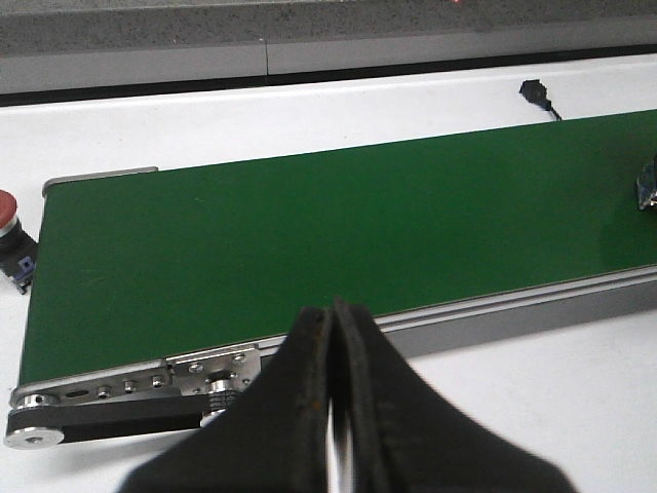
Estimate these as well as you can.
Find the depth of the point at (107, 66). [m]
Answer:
~0.502 m
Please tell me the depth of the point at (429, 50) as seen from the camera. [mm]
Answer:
~568 mm
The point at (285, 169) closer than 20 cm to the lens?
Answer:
No
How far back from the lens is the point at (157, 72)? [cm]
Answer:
~51.9 cm
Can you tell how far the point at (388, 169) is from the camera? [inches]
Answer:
~15.1 in
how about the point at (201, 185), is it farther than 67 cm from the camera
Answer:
No
